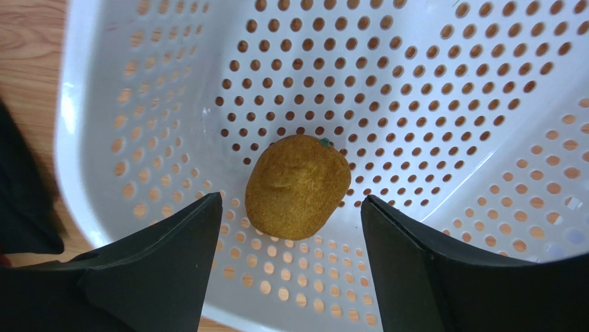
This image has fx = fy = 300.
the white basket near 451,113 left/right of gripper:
Right.
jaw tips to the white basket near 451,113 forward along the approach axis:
6 cm.
